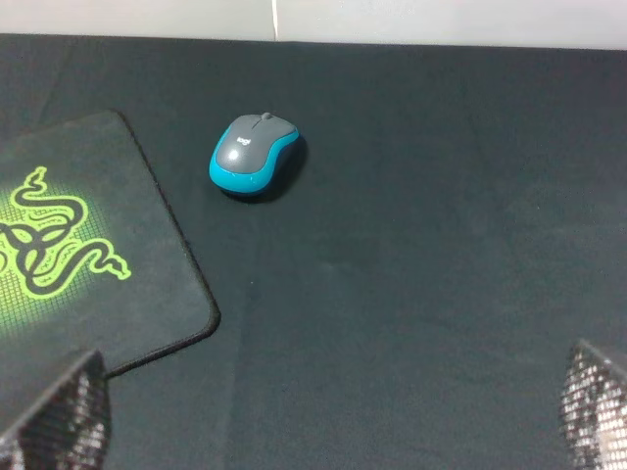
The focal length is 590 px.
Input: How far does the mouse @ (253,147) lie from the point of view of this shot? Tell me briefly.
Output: The depth of the mouse @ (253,147) is 48.7 centimeters.
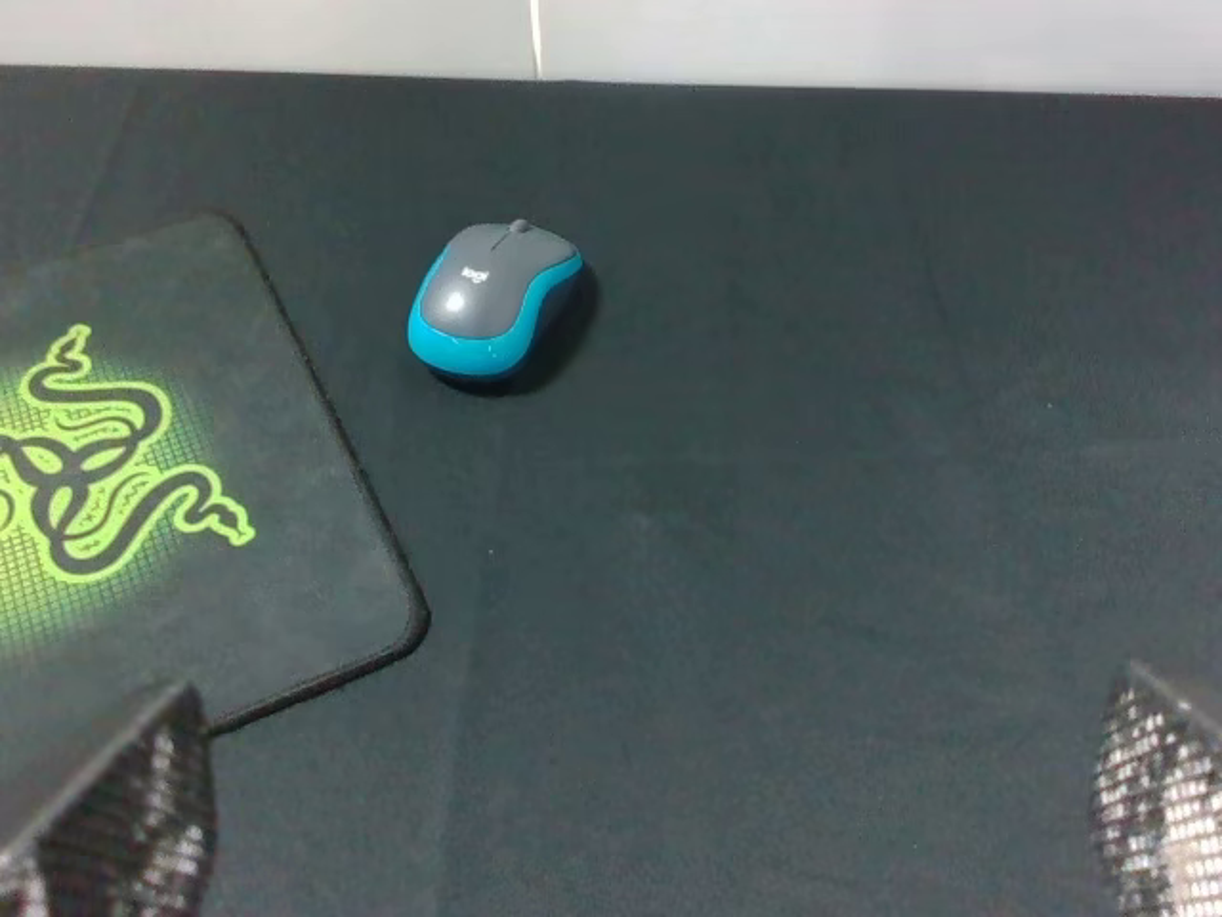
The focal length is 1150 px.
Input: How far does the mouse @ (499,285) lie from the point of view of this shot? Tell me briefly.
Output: The depth of the mouse @ (499,285) is 48.8 centimeters.
